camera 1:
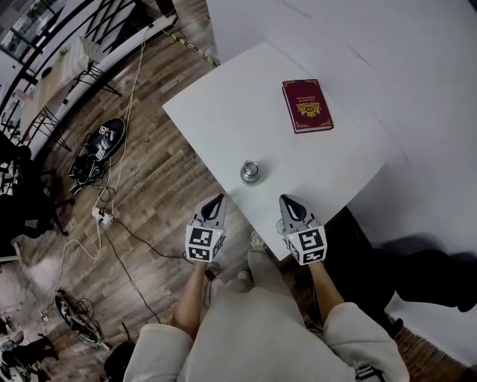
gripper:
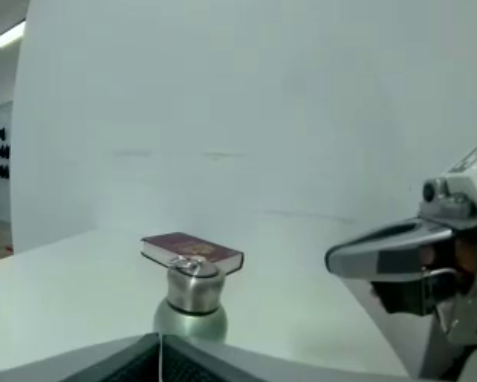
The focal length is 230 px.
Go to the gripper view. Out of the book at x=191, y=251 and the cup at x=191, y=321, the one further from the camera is the book.
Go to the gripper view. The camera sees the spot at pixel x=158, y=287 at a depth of 40.5 cm.
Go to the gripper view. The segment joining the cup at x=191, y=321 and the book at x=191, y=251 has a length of 35.9 cm.
